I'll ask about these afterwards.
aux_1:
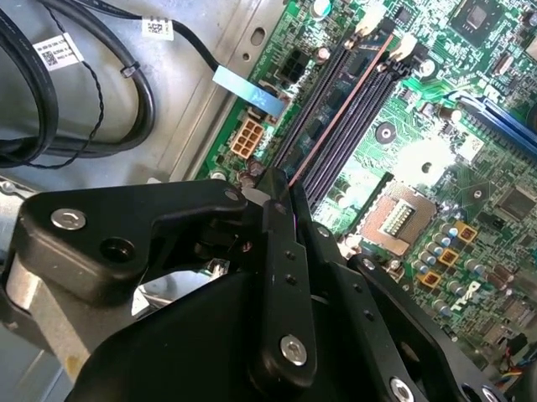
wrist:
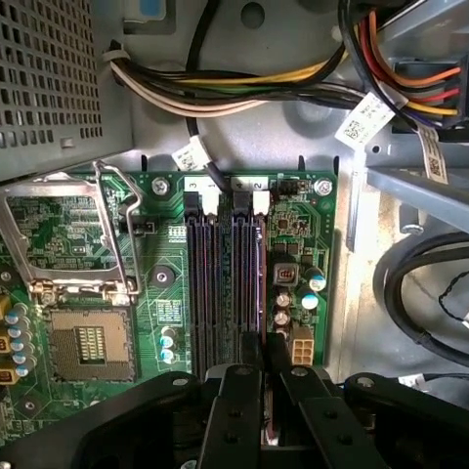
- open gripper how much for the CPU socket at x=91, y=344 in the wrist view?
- Looks like 0.041 metres.
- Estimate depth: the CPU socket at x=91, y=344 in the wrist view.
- Approximately 0.194 metres.
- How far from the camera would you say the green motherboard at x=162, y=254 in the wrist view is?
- The depth is 0.181 metres.
